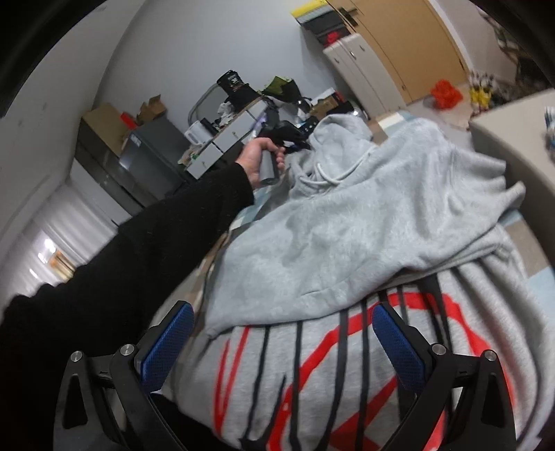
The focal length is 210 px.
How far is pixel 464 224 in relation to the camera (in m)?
0.133

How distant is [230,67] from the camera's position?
1.296 m

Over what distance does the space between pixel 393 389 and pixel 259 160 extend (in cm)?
37.2

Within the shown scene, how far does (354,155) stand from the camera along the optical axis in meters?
0.320

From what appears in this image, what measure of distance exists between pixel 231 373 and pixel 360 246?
0.212m

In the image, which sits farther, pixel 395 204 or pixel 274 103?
pixel 274 103

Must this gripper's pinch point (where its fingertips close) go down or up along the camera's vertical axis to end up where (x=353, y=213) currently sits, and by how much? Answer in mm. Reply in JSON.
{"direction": "up", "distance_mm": 66}

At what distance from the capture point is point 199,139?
137.9 cm

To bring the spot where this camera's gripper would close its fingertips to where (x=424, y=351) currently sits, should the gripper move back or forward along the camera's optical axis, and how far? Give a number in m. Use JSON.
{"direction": "back", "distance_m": 0.068}

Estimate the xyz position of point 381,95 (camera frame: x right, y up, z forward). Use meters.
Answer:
(0.589, 0.869, 0.995)

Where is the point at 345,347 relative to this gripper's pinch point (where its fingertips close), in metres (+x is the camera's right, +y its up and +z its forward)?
(0.054, -0.062, 0.041)

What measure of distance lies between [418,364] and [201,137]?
5.477 ft

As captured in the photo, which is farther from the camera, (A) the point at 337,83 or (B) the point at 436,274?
(A) the point at 337,83

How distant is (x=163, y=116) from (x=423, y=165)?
226.1cm

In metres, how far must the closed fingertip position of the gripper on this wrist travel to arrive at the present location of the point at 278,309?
0.114

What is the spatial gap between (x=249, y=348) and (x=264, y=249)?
144mm

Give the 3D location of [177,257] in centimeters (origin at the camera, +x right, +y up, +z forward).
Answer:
(-14.3, -2.6, 25.9)

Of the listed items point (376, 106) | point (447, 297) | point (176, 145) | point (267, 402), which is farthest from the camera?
point (176, 145)

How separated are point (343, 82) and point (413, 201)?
1.656 m

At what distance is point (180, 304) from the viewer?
0.329ft

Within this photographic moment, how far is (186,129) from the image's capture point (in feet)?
5.705

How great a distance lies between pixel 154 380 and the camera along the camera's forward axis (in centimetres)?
6.0

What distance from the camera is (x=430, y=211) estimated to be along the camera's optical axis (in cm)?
16.6

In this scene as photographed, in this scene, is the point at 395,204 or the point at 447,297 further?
the point at 395,204

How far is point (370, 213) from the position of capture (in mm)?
228

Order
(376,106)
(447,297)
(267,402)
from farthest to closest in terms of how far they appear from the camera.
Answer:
(376,106)
(267,402)
(447,297)

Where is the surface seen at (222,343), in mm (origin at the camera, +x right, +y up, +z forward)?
(-90, -153, 275)
